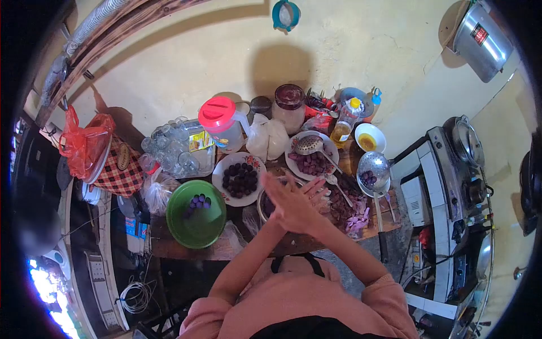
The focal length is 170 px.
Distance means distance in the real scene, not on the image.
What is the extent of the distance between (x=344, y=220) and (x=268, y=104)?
53.0 cm

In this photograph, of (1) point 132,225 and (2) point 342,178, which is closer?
(2) point 342,178

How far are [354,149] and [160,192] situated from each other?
81.9cm

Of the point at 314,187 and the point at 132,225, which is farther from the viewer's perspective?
the point at 132,225

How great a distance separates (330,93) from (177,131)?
27.53 inches

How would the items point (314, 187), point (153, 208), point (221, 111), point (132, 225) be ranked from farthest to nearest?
1. point (132, 225)
2. point (153, 208)
3. point (221, 111)
4. point (314, 187)

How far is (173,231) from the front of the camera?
506mm

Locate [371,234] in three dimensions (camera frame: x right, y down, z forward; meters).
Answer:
(0.371, 0.255, 0.587)

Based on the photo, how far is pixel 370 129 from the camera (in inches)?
26.29

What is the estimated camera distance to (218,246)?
56.0 centimetres

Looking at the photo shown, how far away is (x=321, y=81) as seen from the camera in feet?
1.936

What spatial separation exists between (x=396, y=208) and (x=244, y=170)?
2.191 feet

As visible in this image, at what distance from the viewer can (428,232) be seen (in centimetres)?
109.0

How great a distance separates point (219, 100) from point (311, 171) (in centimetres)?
41.1

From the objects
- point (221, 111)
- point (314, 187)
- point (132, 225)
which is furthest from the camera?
point (132, 225)

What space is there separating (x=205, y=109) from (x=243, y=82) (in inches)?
7.16

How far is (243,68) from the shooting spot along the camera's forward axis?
0.517 metres

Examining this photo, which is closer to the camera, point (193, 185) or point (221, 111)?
point (221, 111)

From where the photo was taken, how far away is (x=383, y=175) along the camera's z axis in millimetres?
608

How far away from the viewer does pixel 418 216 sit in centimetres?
119.8

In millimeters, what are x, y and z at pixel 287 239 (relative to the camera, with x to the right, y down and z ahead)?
(34, 248, 593)

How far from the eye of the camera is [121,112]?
0.801 metres

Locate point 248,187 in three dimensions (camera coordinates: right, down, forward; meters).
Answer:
(-0.108, 0.062, 0.635)
